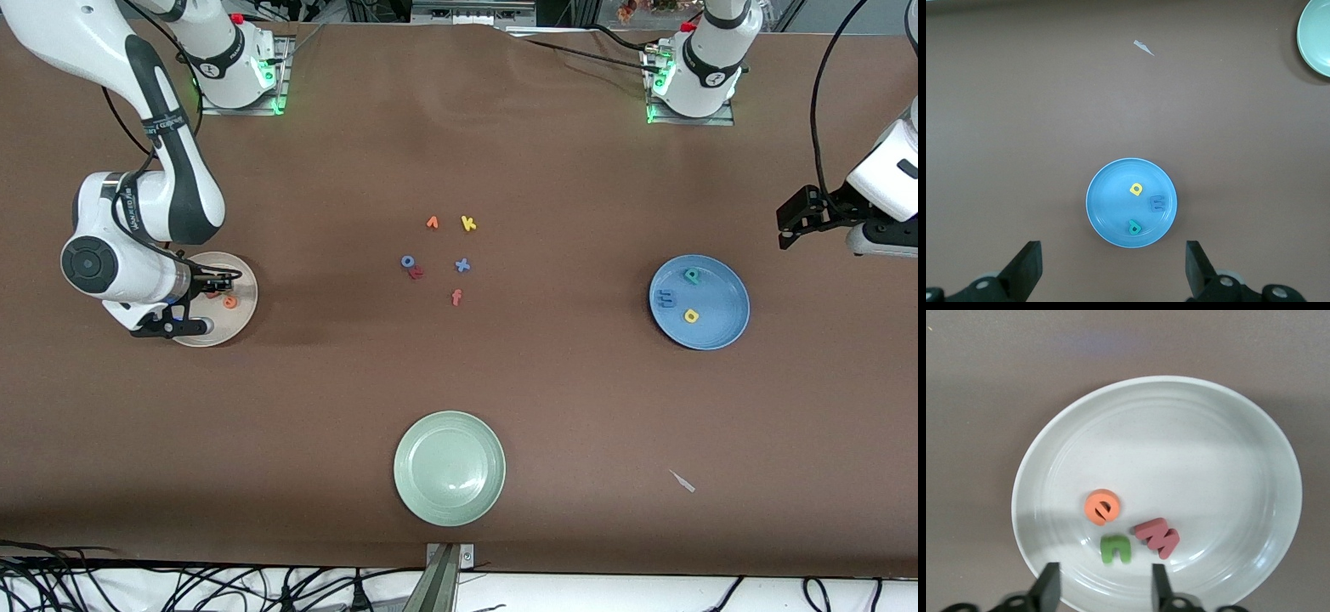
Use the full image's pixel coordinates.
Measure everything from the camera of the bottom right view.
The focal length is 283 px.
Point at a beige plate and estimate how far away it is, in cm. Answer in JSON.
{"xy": [1157, 498], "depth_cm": 21.1}
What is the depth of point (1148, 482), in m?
0.206
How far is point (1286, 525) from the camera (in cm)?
20.0
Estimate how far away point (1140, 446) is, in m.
0.194
